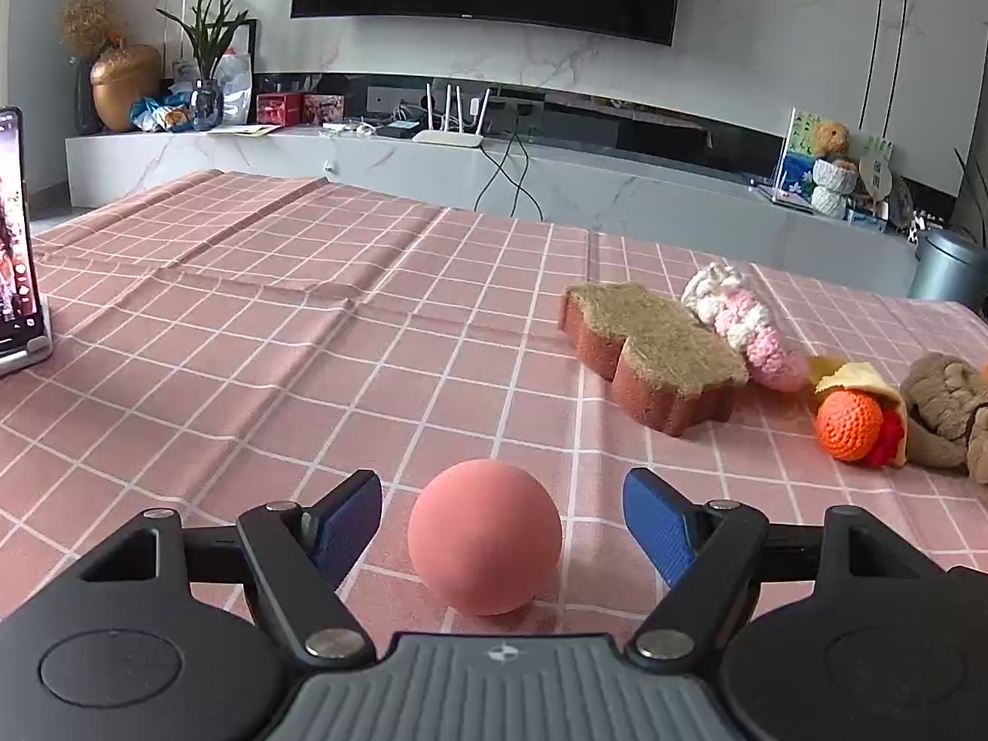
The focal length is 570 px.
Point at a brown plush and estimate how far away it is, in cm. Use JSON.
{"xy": [672, 375], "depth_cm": 28.5}
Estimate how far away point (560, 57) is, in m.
1.570
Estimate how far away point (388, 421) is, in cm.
28.0
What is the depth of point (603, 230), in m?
1.555
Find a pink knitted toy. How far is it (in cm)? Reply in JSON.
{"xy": [718, 297], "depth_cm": 33.4}
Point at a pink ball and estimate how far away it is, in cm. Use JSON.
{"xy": [484, 528], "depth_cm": 16.9}
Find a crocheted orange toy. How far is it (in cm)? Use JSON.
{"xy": [848, 416], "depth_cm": 27.2}
